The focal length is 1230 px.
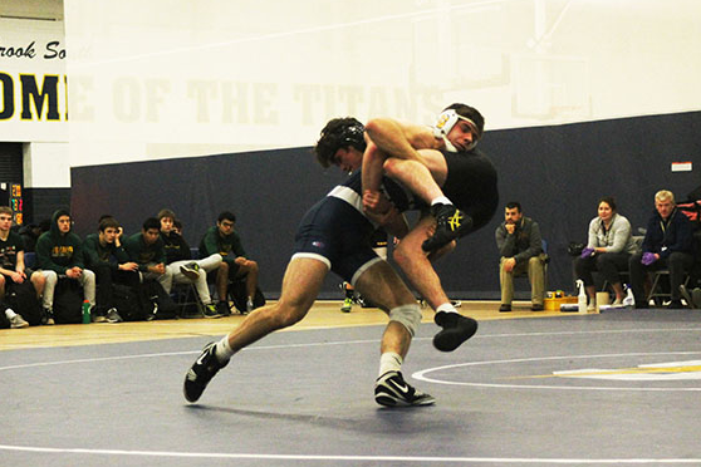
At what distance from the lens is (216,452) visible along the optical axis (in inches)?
160

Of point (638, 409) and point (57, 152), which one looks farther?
point (57, 152)

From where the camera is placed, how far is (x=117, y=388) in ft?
20.2

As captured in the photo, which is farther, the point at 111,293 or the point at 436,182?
the point at 111,293

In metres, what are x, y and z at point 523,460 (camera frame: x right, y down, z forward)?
(0.53, 0.70, 3.80)

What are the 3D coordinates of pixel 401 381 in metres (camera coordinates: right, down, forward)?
(0.21, 0.61, 5.12)

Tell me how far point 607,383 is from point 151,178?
13.8 meters

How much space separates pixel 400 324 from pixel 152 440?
4.32 ft

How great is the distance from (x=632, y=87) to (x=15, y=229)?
7.19 meters

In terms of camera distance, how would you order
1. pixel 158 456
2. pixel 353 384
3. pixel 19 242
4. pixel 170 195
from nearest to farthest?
pixel 158 456 → pixel 353 384 → pixel 19 242 → pixel 170 195

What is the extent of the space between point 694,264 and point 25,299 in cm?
676

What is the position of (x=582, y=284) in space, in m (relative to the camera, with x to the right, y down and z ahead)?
(2.39, 0.52, 12.70)

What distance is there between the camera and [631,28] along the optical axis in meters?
14.2

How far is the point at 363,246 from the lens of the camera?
17.4ft

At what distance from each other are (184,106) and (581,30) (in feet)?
21.4

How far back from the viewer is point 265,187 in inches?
694

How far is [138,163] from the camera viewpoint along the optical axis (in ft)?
62.5

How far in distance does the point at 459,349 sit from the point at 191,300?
22.4 ft

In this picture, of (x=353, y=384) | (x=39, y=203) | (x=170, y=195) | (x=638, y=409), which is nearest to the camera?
(x=638, y=409)

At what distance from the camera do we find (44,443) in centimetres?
433

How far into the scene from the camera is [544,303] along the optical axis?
43.3 feet

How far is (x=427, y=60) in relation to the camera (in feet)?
52.3

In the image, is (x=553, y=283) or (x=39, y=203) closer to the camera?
(x=553, y=283)
